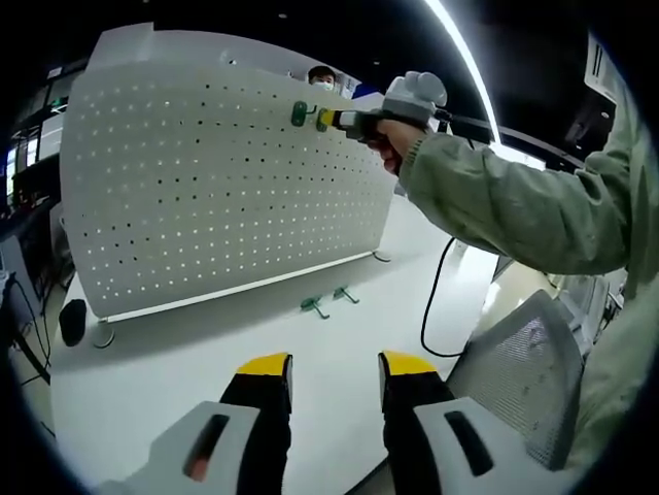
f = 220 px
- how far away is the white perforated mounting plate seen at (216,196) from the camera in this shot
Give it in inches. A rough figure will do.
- 11 inches
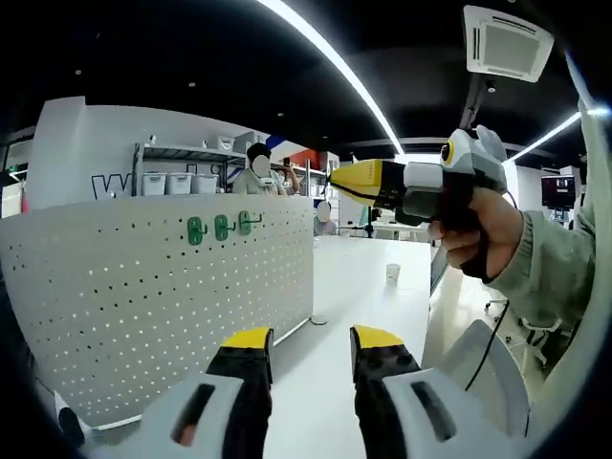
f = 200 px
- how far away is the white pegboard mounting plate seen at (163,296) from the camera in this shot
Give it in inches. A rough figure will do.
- 9 inches
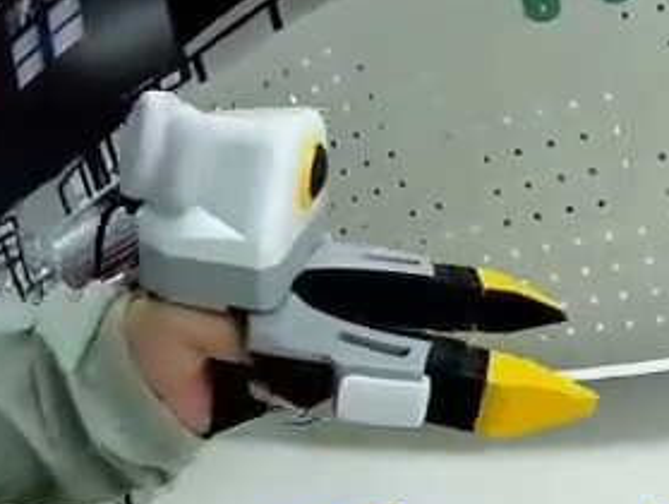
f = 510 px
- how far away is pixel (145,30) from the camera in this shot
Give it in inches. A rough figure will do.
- 24 inches
